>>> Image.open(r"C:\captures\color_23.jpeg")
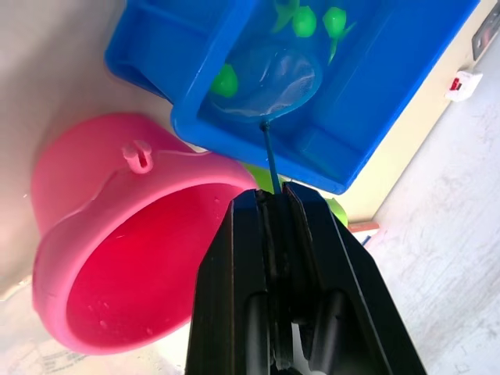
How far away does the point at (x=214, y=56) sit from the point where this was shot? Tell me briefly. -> It's about 104 mm away.
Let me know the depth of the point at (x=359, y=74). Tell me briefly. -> Approximately 265 mm.
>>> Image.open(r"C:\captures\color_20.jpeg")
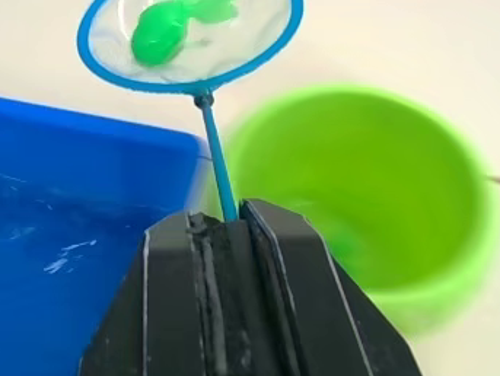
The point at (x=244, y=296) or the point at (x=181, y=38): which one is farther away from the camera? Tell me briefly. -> the point at (x=181, y=38)
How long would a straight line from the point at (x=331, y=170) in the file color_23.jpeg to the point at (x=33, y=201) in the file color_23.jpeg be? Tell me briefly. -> I'd say 210 mm.
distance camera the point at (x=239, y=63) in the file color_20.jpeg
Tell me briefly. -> Approximately 186 mm.
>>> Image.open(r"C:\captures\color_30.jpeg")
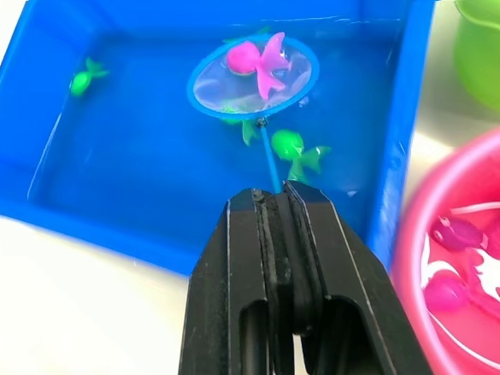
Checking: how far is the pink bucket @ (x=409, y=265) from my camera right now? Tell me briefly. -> The pink bucket @ (x=409, y=265) sits about 116 mm away.
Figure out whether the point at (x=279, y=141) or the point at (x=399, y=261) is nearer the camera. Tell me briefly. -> The point at (x=399, y=261) is in front.
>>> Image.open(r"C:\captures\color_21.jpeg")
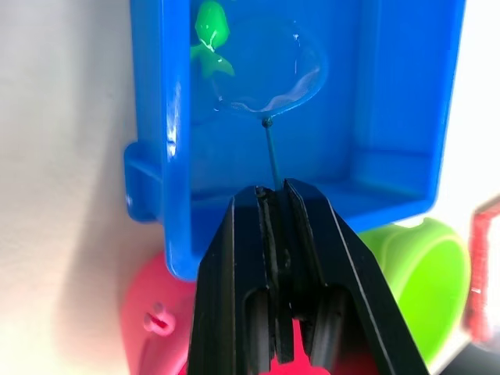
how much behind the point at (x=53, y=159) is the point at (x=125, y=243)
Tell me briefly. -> Something like 24 mm.
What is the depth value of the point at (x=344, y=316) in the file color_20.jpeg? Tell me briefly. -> I'd estimate 65 mm.
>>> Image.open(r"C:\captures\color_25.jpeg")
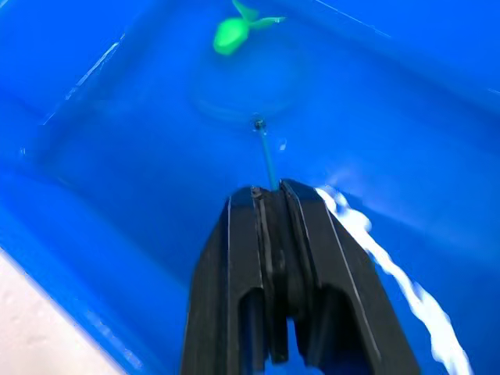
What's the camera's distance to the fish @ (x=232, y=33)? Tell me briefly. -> Maybe 164 mm.
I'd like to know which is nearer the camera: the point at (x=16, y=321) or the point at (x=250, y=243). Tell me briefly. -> That would be the point at (x=250, y=243).
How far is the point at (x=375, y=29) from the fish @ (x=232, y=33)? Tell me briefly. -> Roughly 77 mm.
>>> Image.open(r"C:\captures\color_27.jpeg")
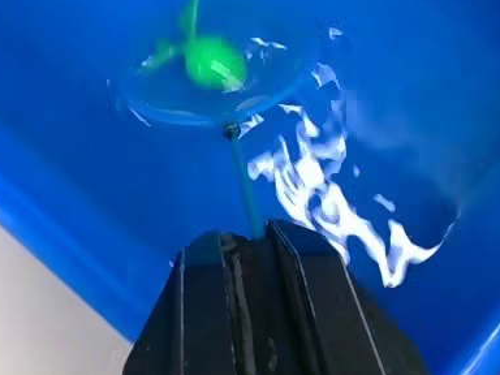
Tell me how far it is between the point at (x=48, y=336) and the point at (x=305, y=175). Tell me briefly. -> That's roughly 116 mm.
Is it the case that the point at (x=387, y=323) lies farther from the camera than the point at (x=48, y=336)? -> No
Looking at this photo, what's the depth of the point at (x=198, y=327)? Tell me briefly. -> It's 61 mm away.
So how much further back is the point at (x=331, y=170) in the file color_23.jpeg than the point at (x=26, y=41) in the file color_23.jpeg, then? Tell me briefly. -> Depth difference is 118 mm.
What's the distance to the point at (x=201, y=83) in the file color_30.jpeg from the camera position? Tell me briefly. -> 206 mm, roughly.
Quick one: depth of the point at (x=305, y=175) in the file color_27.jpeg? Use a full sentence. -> The point at (x=305, y=175) in the file color_27.jpeg sits about 175 mm away.
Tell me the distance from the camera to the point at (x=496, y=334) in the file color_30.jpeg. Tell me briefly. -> Its depth is about 159 mm.
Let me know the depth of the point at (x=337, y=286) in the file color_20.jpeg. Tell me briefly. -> Its depth is about 68 mm.
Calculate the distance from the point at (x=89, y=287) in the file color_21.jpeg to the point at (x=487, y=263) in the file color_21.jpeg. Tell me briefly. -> Roughly 526 mm.
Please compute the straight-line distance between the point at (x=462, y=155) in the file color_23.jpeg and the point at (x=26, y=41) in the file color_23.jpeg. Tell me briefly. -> roughly 640 mm
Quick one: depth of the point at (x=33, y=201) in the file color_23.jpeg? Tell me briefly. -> Maybe 160 mm.
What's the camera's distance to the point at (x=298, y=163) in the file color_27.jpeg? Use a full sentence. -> The camera is 175 mm from the point at (x=298, y=163) in the file color_27.jpeg.
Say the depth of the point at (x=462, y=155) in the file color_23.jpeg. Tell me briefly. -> Approximately 550 mm.
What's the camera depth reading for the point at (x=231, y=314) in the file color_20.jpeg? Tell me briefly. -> Looks like 67 mm.
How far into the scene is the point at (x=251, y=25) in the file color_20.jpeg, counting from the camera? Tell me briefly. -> Roughly 191 mm.
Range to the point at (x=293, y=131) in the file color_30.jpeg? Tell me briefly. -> I'd say 203 mm.
